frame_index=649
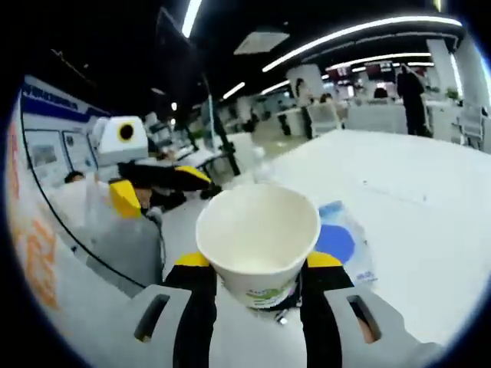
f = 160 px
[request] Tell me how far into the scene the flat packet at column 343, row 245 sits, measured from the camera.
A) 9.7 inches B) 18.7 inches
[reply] A
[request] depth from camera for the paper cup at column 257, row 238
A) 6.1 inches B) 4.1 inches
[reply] B
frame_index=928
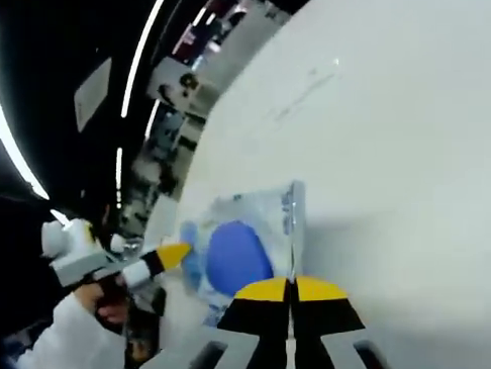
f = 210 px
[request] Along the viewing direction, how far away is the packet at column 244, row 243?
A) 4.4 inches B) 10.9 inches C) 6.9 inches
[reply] C
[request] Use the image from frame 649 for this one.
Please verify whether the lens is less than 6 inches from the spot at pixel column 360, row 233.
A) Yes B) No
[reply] B
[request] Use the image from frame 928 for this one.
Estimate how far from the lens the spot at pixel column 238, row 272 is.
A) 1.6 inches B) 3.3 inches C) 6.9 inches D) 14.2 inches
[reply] C
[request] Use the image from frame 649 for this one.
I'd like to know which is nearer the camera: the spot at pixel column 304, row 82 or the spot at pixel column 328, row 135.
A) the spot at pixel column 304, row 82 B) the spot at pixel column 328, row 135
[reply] B
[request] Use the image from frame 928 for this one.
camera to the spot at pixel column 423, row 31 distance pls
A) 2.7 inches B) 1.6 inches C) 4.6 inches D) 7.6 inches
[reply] C
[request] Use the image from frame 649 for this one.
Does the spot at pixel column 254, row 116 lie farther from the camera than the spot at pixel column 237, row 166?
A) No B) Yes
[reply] B
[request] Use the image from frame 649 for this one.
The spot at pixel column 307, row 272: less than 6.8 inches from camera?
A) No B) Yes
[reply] B
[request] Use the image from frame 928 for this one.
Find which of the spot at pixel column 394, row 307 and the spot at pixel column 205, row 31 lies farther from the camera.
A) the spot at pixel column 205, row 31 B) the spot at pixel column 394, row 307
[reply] A
